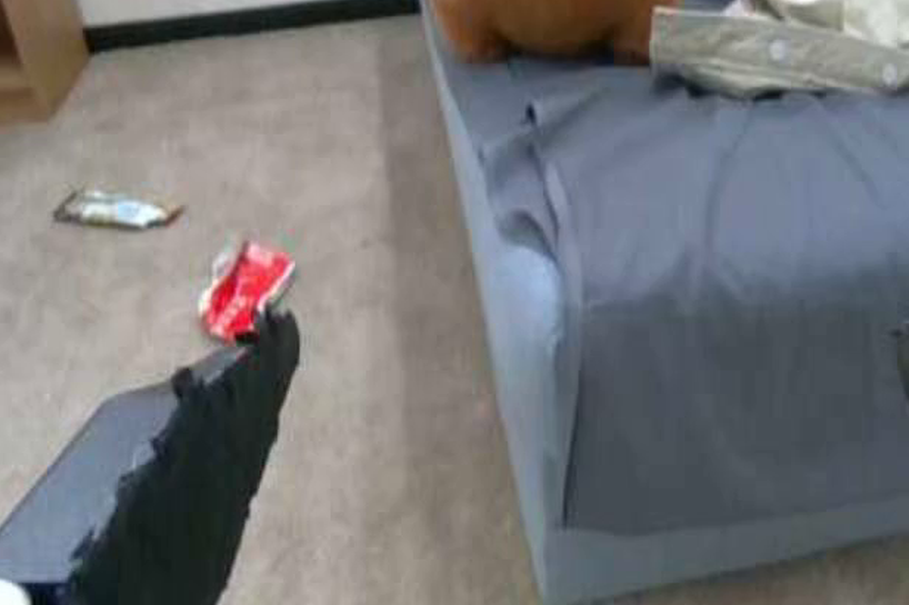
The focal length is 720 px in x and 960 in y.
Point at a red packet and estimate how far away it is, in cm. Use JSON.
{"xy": [250, 270], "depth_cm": 105.5}
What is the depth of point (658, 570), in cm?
70.2
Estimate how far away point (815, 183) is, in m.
0.583
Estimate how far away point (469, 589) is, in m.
0.730
